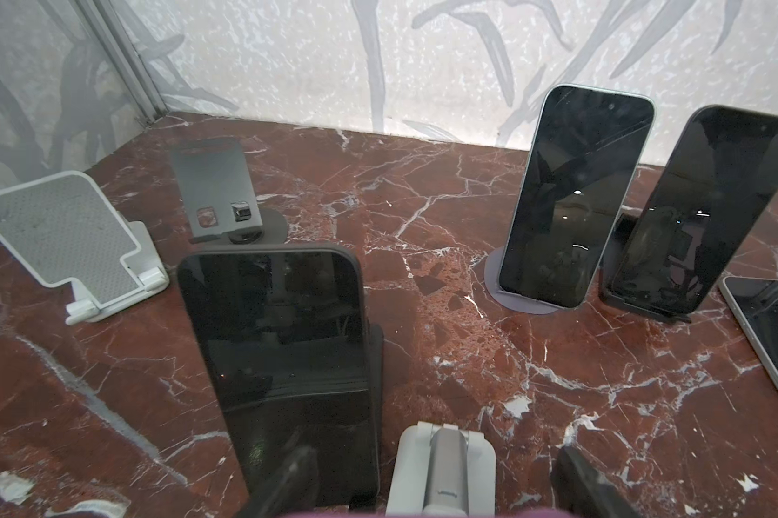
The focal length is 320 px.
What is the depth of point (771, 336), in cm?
27.8
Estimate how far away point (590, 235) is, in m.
0.24
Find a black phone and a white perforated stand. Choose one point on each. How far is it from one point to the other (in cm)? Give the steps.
Black phone: pixel (273, 301), depth ≈ 12.9 cm
White perforated stand: pixel (69, 237), depth ≈ 24.7 cm
Gap across the image ≈ 22.3 cm
Depth gap = 24.7 − 12.9 = 11.8 cm
Distance = √(gap across the image² + depth gap²) = √(22.3² + 11.8²) = 25.2 cm
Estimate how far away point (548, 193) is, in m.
0.23
